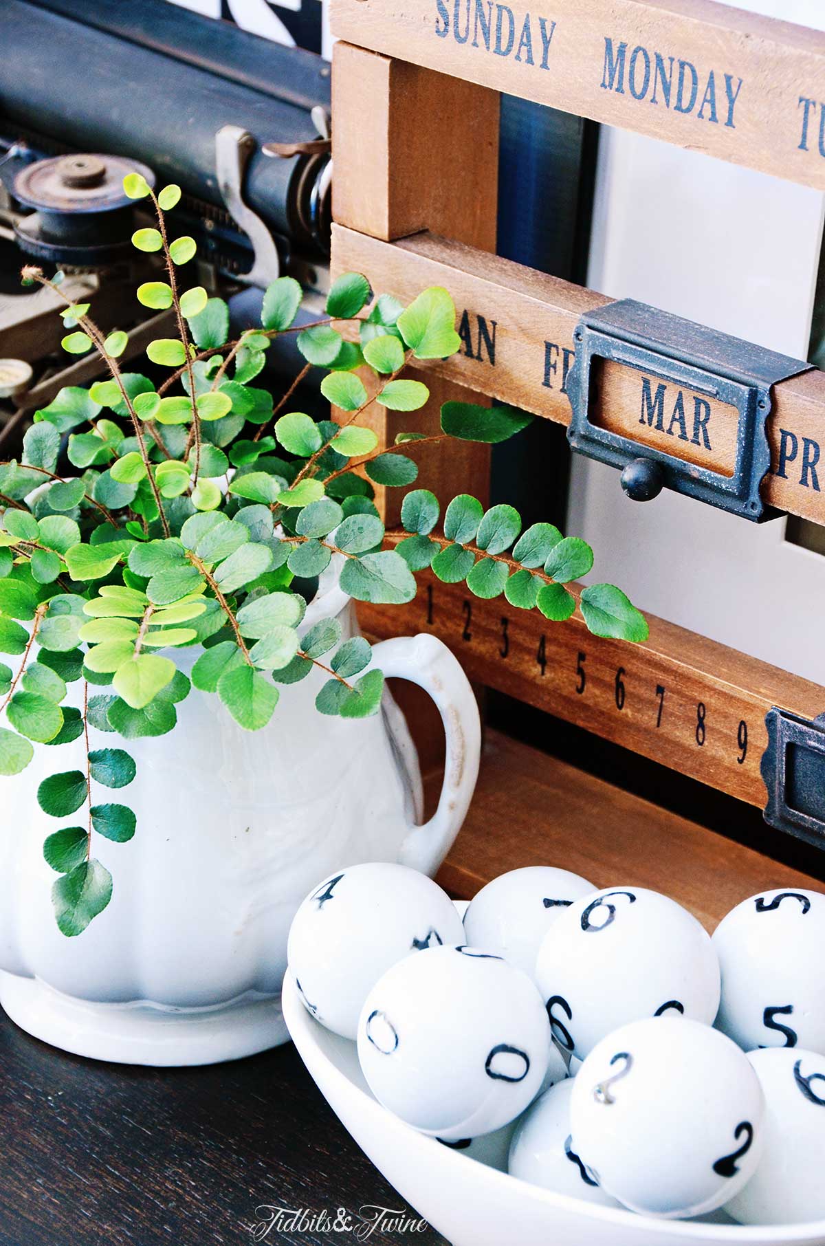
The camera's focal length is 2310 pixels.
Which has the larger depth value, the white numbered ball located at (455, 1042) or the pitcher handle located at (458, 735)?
pitcher handle

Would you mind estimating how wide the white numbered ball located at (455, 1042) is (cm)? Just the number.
4.2

